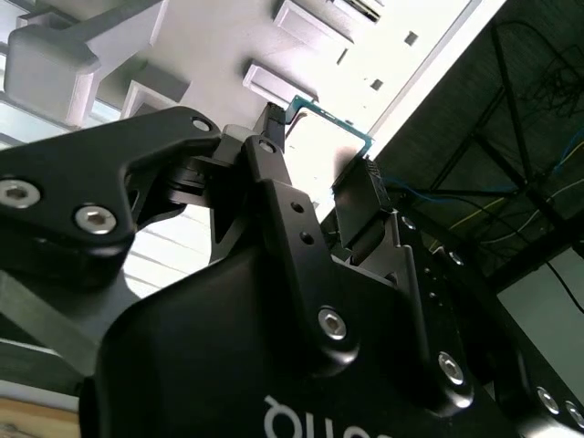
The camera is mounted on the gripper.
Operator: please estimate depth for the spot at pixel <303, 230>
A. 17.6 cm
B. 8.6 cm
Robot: B
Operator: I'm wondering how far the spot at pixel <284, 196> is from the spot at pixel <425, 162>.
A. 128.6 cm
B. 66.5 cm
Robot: A
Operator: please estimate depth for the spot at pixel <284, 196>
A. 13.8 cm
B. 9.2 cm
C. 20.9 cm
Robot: B
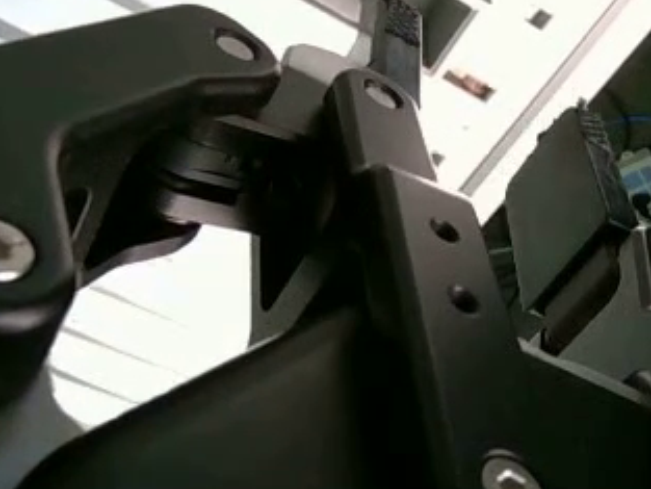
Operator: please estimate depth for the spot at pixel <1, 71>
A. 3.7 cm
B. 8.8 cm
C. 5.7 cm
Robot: B
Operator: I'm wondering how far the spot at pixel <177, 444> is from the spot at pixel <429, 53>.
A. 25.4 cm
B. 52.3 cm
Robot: A
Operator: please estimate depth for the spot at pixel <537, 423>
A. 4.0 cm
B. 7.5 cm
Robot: B
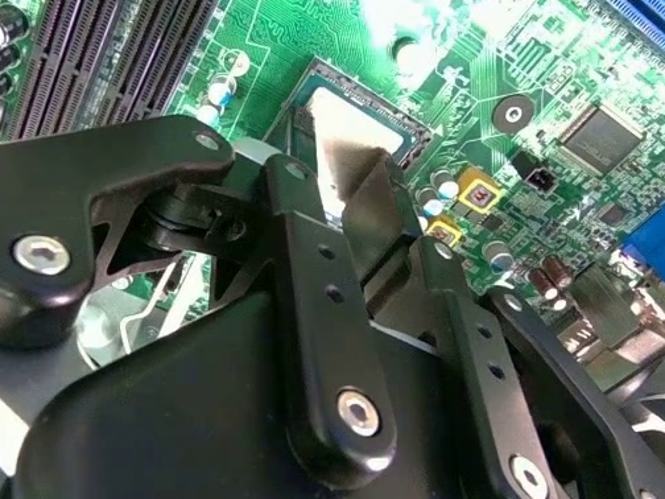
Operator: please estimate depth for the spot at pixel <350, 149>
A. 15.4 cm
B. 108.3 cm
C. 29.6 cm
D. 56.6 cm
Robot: A
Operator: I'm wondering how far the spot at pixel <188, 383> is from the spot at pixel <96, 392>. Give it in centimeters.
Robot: 1.1 cm.
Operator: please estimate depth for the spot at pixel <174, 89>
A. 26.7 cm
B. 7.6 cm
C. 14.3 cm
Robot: C
